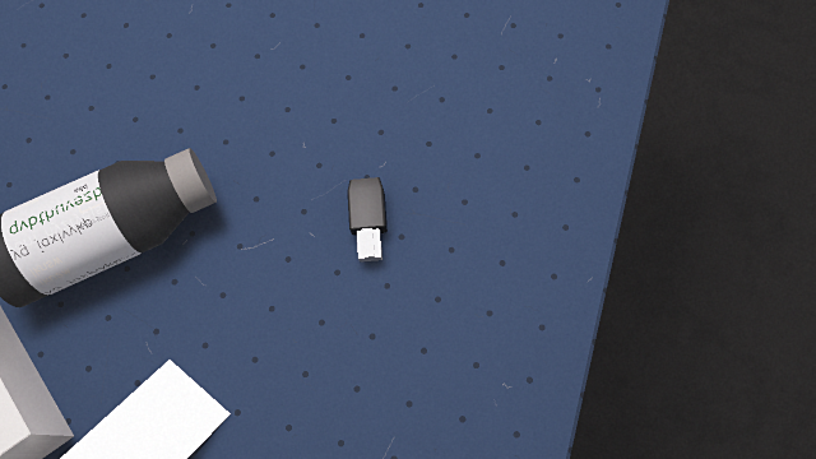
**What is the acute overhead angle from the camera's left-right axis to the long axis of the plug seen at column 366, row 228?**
About 86 degrees.

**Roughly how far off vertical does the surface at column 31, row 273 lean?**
About 41 degrees.

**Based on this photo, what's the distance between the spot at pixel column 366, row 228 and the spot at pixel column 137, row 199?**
About 11.1 cm.

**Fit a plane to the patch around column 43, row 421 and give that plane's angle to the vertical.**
About 0 degrees.

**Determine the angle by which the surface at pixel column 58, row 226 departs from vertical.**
About 79 degrees.

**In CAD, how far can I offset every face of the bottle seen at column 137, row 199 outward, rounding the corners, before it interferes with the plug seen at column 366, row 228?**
About 6.6 cm.

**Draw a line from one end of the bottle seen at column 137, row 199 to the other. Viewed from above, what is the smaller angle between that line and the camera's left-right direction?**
About 25 degrees.

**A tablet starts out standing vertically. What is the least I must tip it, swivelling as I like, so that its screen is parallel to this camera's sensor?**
About 74 degrees.

